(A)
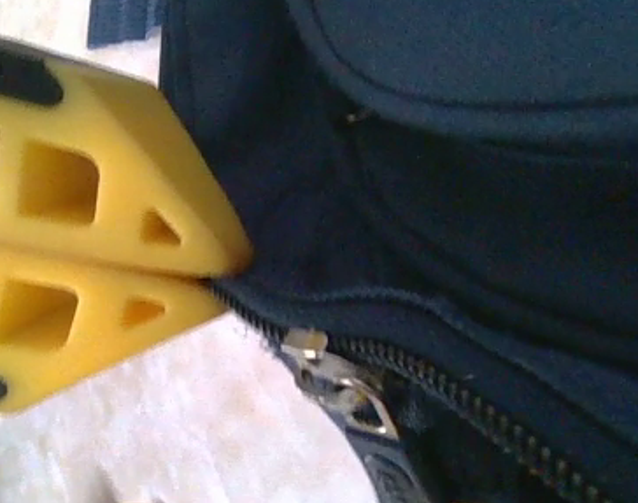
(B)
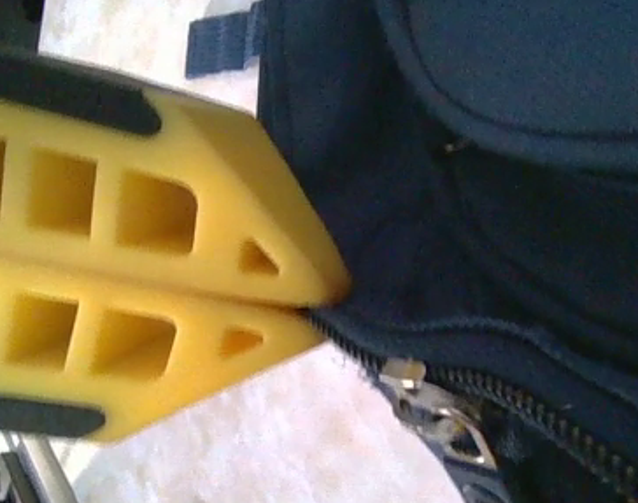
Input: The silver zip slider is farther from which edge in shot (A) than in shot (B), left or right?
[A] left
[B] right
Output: B
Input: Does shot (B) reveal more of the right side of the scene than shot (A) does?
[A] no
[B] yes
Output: A
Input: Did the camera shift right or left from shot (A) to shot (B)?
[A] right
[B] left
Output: B
